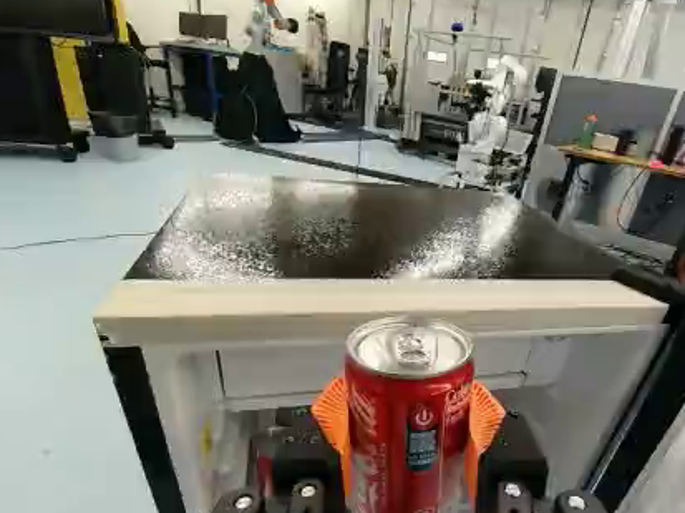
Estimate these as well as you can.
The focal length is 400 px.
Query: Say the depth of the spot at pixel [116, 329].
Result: 26.6 centimetres.
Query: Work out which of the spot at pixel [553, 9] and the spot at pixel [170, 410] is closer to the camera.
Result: The spot at pixel [170, 410].
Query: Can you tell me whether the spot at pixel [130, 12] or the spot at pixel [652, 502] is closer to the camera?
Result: The spot at pixel [652, 502].
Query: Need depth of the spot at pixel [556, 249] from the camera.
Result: 43.0 centimetres.
